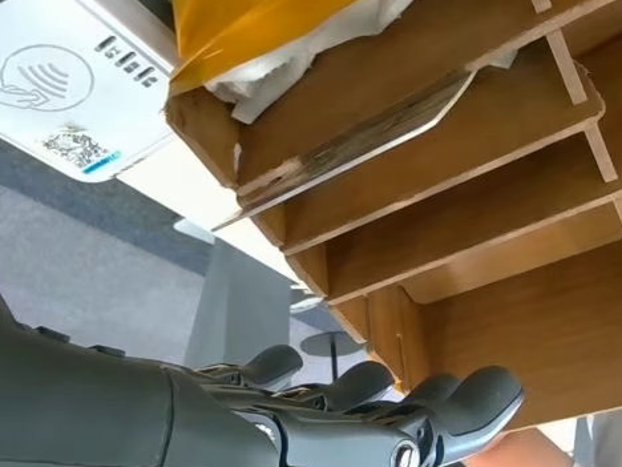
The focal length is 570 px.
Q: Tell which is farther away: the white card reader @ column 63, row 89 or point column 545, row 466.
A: Point column 545, row 466 is farther.
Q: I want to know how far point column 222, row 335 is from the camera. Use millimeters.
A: Maybe 1303 millimeters.
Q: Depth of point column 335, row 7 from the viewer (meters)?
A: Around 0.148 meters.
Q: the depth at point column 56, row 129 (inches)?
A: That's 8.9 inches.
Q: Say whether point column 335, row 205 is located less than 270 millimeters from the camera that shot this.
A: yes
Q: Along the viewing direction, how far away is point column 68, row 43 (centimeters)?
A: 19.4 centimeters or so.
